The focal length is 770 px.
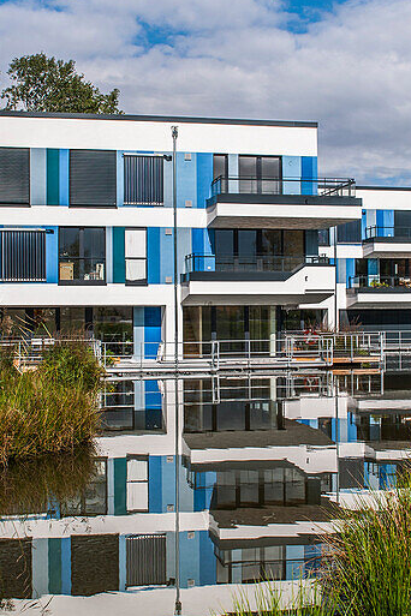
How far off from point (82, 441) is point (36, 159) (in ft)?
58.9

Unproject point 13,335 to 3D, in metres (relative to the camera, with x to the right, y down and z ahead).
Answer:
(-5.91, 0.84, 23.94)

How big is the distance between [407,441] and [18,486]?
21.9 feet

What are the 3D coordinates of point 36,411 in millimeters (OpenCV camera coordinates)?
(-2713, 1658, 12499)

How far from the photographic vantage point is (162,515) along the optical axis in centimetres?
862

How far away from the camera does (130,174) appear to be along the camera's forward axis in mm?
29679

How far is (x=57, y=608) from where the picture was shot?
5933mm

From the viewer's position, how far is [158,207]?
1172 inches

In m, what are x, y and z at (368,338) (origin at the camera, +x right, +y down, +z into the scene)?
(8.35, 1.53, 39.69)

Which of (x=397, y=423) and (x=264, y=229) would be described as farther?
(x=264, y=229)

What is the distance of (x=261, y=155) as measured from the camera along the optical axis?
30651mm

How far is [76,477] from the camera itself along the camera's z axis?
10790 mm

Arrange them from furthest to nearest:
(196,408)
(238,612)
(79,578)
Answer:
(196,408)
(79,578)
(238,612)

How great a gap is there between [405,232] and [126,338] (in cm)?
2096

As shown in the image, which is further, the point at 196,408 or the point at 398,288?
the point at 398,288

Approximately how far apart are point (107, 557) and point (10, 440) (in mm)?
4849

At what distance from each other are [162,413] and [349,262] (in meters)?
25.9

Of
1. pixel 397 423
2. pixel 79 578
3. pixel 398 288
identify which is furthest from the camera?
pixel 398 288

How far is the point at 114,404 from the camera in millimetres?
21127

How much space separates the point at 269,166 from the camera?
30716mm

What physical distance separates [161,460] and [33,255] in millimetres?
18144

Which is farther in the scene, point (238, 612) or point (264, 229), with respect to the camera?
point (264, 229)

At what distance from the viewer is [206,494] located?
31.9 ft
